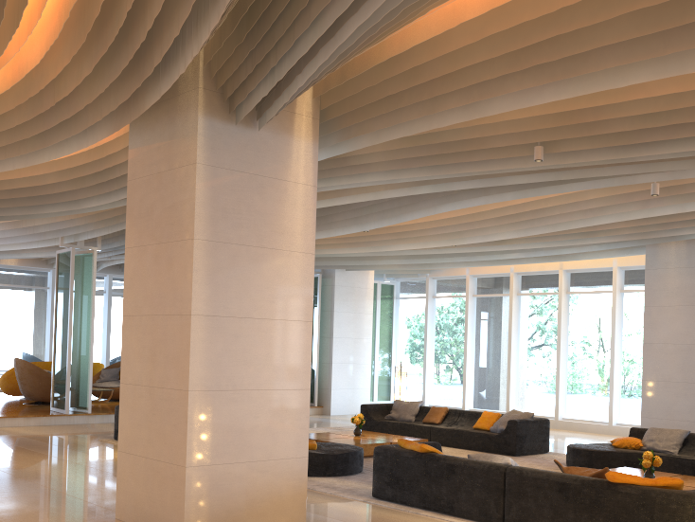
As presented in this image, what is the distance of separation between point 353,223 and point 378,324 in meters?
8.64

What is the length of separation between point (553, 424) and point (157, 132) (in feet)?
42.1

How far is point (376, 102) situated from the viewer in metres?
7.47

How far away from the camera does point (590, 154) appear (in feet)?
26.2

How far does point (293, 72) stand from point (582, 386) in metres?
13.2

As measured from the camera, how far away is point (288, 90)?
656cm

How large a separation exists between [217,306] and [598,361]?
12.3 metres

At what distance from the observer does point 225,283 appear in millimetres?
7237

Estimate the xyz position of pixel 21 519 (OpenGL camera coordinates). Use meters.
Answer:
(-2.94, -2.34, -7.67)

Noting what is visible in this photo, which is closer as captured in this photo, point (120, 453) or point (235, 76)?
point (235, 76)

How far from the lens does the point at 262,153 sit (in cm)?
756

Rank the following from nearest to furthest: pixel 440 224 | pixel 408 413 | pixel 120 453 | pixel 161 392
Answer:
pixel 161 392
pixel 120 453
pixel 440 224
pixel 408 413

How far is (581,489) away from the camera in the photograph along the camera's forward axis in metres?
6.90

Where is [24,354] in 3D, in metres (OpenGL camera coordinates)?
(-8.67, -2.55, -23.23)

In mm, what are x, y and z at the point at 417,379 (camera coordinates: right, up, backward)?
(1803, -3072, -21614)

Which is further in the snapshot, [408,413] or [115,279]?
[115,279]

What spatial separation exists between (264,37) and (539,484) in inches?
172

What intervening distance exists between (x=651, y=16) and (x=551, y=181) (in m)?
4.46

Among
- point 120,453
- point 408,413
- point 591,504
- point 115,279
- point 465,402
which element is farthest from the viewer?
point 115,279

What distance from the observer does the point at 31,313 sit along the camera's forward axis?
76.9ft

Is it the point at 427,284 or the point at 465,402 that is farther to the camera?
the point at 427,284

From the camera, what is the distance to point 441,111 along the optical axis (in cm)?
708

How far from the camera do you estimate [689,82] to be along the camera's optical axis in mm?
6819
